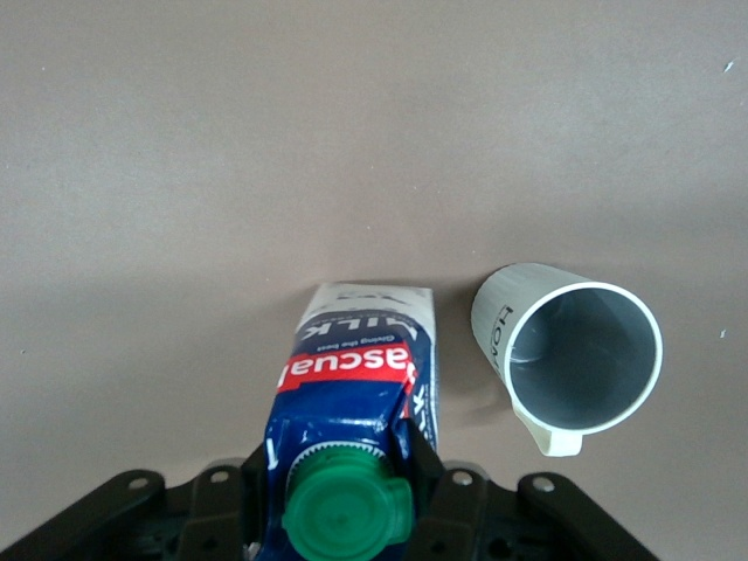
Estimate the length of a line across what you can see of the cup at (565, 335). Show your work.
Real size ≈ 11.2 cm
Edges: (518, 264), (621, 420)
Apparent size = √((621 - 518)² + (420 - 264)²) = 187 px
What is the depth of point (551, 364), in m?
0.318
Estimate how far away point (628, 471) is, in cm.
35.1
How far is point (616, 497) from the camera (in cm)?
35.5
